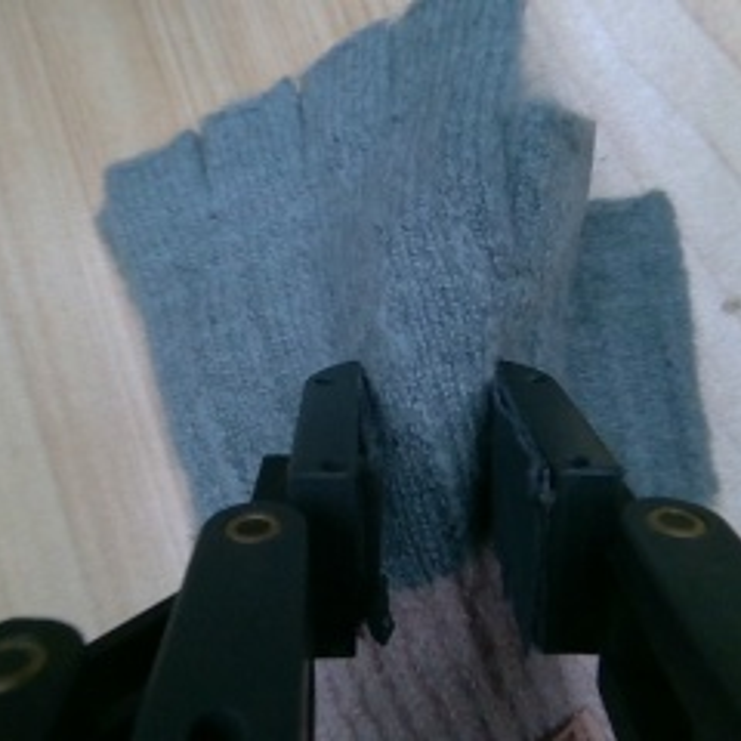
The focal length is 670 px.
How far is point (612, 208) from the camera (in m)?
0.137
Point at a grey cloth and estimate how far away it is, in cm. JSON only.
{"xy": [368, 226], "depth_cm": 10.3}
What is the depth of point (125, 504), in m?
0.146
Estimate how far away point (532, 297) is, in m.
0.100
